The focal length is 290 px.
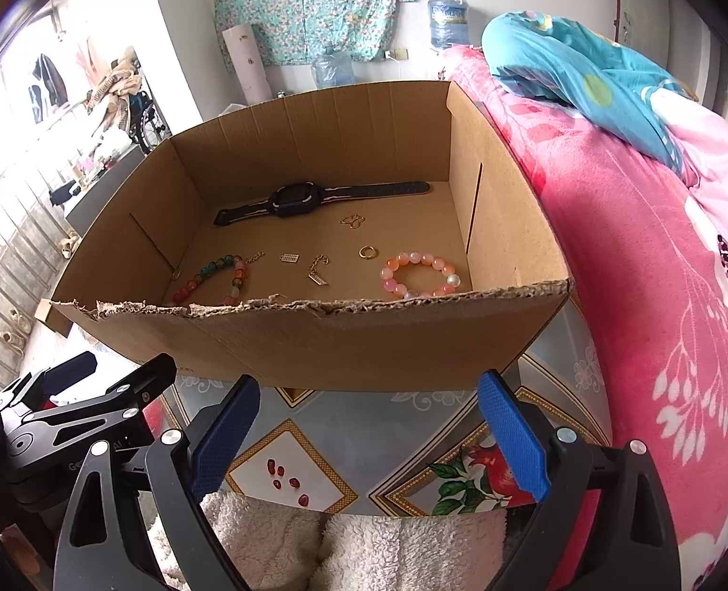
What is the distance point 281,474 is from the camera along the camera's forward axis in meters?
0.154

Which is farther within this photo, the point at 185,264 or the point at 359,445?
the point at 185,264

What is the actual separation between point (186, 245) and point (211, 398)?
187 millimetres

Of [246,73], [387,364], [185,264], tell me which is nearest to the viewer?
[387,364]

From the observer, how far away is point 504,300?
7.7cm

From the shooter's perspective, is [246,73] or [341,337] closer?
[341,337]

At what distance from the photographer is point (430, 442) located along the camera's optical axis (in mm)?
156

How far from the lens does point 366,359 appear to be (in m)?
0.122

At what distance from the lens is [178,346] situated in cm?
13.2

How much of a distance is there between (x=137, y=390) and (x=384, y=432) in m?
0.140

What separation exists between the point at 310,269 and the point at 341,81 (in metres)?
1.950

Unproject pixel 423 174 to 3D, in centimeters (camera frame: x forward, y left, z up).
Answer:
(26.7, -5.9, 12.0)

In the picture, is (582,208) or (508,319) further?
(582,208)

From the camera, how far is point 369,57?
150.6cm

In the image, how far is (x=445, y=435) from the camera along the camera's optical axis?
0.514 ft

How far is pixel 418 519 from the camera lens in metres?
0.130

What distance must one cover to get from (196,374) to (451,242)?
23.1 cm

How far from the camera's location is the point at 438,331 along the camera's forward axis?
0.094 m

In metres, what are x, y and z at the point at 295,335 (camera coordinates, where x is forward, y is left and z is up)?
(0.104, 0.025, -0.015)

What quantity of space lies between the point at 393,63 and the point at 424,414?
87.36 inches

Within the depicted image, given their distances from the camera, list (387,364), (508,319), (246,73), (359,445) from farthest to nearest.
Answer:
(246,73) → (359,445) → (387,364) → (508,319)

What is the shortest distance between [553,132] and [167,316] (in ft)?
1.432

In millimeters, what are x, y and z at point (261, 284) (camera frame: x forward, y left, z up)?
(238, 87, 9)
